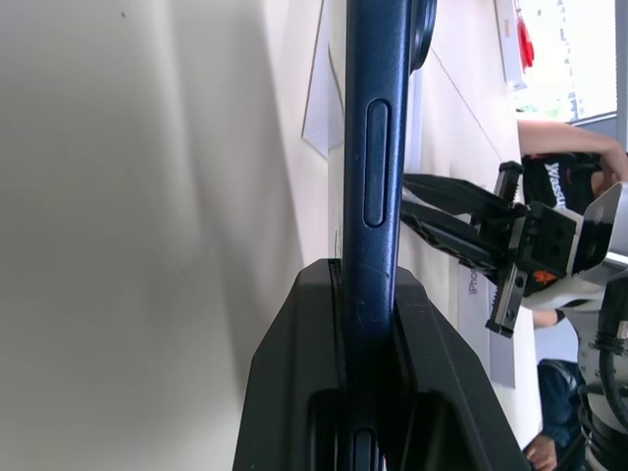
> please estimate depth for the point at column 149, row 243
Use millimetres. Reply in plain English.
That's 120 millimeters.
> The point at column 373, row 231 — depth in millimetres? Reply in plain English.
65 millimeters from the camera.
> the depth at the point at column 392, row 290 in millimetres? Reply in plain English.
Approximately 66 millimeters.
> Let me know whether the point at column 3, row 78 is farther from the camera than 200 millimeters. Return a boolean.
false
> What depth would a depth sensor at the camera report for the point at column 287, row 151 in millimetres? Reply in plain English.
Depth: 175 millimeters.
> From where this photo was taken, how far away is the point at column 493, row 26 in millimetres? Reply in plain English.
Maybe 565 millimeters.
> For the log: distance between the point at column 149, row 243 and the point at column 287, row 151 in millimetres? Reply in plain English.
Just about 80 millimeters.
